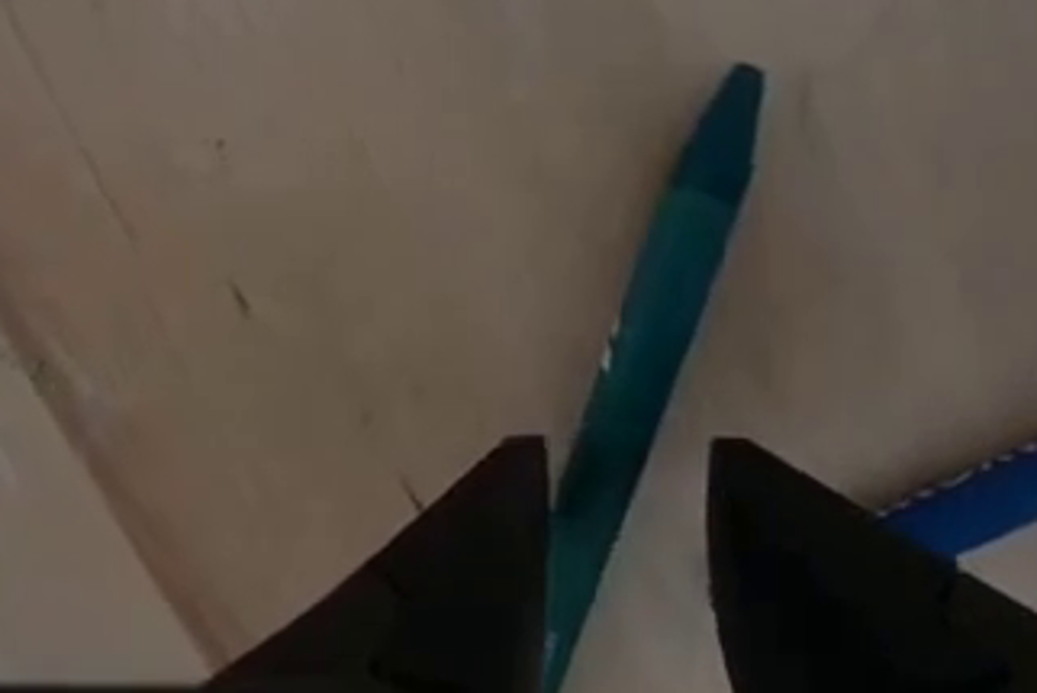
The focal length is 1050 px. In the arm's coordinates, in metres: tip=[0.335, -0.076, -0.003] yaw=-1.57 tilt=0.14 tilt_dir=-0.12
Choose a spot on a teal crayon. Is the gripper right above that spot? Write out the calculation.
Teal crayon: at (648, 356)
Spot straight below the gripper: (643, 482)
Offset right in the picture ≈ 0.000 m
Offset up in the picture ≈ 0.015 m
Picture right, in the arm's axes = (cos(yaw), sin(yaw)) = (cos(-1.57), sin(-1.57)) = (0.001, -1.000)
Picture up, in the arm's axes = (-sin(yaw), cos(yaw)) = (1.000, 0.001)
Move = offset right * picture right + offset up * picture up = 0.000 * (0.001, -1.000) + 0.015 * (1.000, 0.001) = (0.015, 0.000) m
Target = tip + move = (0.335, -0.076) + (0.015, 0.000) = (0.350, -0.076) m
Length of the move = sqrt(0.015^2 + 0.000^2) = 0.015 m
Lined up (within 0.02 m)? 0.015 < 0.02, so yes
